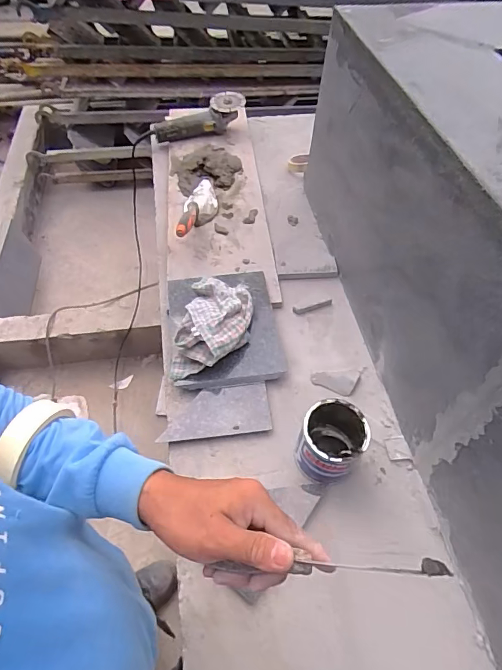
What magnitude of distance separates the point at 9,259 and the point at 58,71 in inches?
42.62

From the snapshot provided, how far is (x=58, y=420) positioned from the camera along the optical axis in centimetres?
39.0

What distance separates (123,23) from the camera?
208.8cm

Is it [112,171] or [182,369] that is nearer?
[182,369]

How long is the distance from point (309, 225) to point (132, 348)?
931 mm

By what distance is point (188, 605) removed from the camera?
0.632 meters

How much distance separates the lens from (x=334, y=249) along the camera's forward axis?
1.041 m

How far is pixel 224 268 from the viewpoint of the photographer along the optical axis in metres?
0.987

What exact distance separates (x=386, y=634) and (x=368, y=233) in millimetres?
716

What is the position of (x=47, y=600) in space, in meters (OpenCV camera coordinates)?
(-0.126, 0.164, 0.264)

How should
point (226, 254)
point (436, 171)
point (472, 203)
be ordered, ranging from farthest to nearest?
point (226, 254)
point (436, 171)
point (472, 203)

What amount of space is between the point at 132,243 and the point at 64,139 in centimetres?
78.8

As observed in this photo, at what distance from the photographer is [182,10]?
82.30 inches

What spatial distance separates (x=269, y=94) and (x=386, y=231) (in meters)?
1.756

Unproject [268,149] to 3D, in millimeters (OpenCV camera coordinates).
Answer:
(56, -591, 1318)

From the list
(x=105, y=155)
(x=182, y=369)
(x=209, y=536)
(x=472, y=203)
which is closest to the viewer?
(x=209, y=536)

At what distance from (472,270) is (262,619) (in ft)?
1.856

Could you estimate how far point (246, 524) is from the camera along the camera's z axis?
0.325 meters

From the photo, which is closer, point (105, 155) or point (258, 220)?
point (258, 220)

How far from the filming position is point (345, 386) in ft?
2.704

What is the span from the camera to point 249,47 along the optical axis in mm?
2134

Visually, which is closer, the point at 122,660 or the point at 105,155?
the point at 122,660

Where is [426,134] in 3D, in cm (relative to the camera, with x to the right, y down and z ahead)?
(24.7, -28.3, 58.9)
